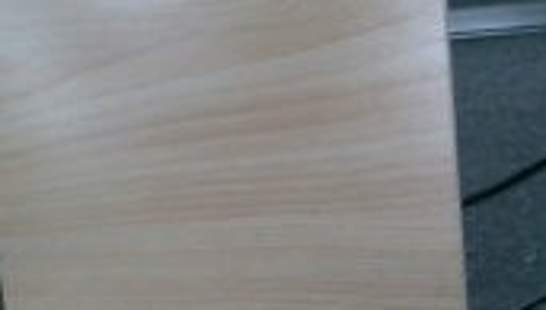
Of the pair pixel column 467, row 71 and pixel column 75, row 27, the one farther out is pixel column 467, row 71.
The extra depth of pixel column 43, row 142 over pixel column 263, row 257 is 0.053 metres.
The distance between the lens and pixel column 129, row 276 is 0.165 metres.
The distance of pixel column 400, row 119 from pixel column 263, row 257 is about 0.055 metres.
